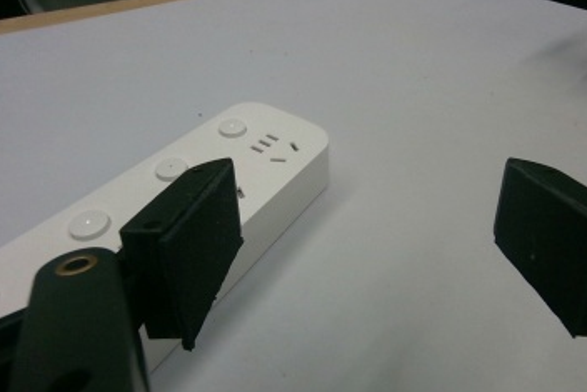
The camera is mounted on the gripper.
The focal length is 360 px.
Question: Splitting the picture with one vertical line so the white power strip and the round button seen at <89, 226> land on different sides, which side gets the round button seen at <89, 226>: right or left?
Answer: left

Question: If something were placed exactly halfway between the white power strip and the round button seen at <89, 226>, would it appear to the left of the white power strip?
Answer: yes

Question: Moving your eyes downward from the top of the picture, which do you hit first: the round button seen at <89, 226> or the white power strip?
Answer: the white power strip

